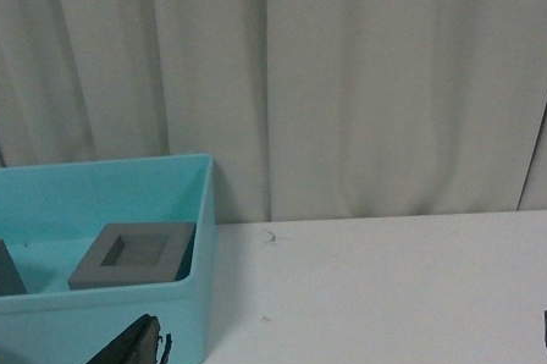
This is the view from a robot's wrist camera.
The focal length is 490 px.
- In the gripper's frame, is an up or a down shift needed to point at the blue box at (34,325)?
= down
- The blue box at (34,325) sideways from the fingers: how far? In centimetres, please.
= left: 20.8
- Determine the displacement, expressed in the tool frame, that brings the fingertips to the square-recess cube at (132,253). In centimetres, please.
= left: 16.1, then down: 18.9, then forward: 29.0
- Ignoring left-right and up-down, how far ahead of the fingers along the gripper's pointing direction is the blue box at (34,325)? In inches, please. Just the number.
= 7.8
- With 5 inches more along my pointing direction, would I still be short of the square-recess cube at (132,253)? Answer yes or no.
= Yes
